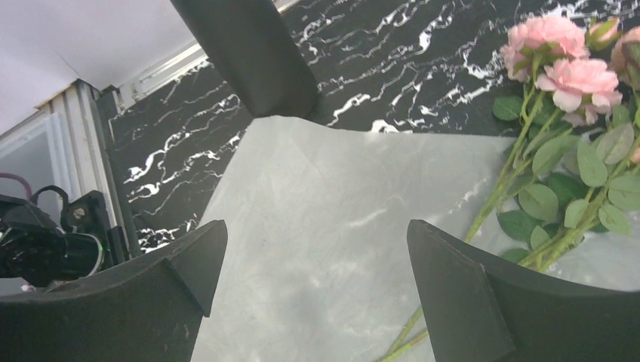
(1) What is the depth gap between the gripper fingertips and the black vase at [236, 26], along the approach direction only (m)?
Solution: 0.209 m
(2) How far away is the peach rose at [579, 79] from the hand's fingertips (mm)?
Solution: 316 mm
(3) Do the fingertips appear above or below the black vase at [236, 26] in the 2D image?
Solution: below
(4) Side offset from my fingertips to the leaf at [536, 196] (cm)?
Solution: right by 21.9 cm
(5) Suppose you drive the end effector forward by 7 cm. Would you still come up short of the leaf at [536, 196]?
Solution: yep
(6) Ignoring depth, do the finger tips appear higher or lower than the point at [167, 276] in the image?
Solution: higher
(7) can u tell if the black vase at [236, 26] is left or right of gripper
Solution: left
